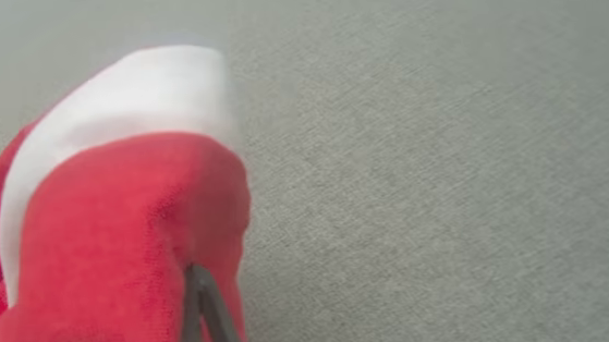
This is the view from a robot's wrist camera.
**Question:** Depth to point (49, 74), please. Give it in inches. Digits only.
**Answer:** 12.5

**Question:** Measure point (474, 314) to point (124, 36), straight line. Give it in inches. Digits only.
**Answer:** 9.9

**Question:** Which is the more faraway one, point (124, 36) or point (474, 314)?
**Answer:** point (124, 36)

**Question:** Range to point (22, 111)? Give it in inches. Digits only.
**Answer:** 11.5

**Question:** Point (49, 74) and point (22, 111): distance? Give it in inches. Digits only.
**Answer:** 1.4

